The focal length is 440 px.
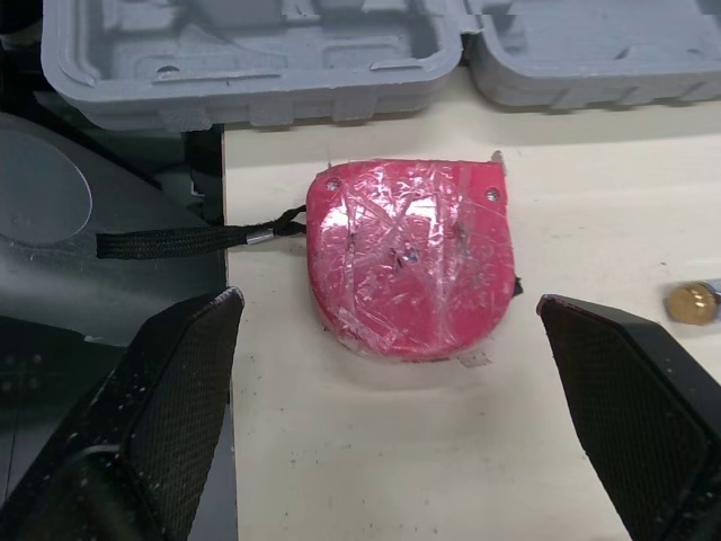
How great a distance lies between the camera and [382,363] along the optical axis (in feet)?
0.414

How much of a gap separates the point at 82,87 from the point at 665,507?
6.12 inches

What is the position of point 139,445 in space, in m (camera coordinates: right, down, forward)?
(-0.029, 0.022, 0.056)

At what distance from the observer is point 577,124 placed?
154mm

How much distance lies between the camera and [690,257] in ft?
0.476

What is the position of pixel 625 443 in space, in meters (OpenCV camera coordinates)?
(0.043, 0.028, 0.071)

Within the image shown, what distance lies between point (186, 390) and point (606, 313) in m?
0.075

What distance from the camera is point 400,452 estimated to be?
120 mm

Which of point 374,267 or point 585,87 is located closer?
point 374,267

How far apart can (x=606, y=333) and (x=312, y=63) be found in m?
0.118

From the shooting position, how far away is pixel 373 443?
0.394ft

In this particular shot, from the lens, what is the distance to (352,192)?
0.399 ft

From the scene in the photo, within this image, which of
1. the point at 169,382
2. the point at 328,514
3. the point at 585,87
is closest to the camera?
the point at 169,382

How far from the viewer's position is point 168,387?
6.4cm

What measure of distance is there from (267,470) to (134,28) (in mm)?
137

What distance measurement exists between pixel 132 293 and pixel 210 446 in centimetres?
18.7

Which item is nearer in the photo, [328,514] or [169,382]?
[169,382]

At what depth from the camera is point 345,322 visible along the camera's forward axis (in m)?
0.114

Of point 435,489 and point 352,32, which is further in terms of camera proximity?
point 352,32

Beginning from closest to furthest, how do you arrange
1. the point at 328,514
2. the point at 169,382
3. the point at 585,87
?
the point at 169,382
the point at 328,514
the point at 585,87

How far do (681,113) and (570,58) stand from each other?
0.156ft

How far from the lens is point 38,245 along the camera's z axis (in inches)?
7.72

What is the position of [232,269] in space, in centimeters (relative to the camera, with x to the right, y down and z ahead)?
(-3.8, -0.1, 12.8)
